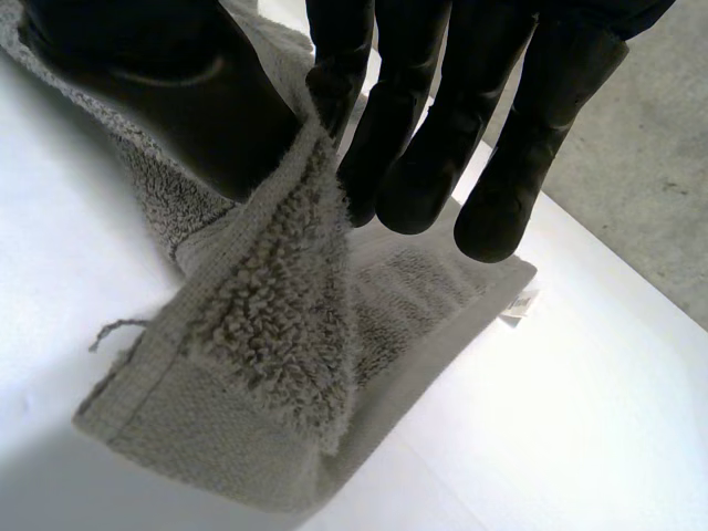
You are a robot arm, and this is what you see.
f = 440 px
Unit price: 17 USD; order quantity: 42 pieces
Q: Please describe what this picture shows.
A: The picture shows a black robotic hand with several fingers positioned over a folded grey textured cloth on a white surface, with a grey floor visible beyond it.
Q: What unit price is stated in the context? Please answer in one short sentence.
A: The stated unit price is 17 USD.
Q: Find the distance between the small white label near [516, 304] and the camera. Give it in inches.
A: 13.1 in.
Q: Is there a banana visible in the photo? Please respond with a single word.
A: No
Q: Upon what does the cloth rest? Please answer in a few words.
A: On a white surface
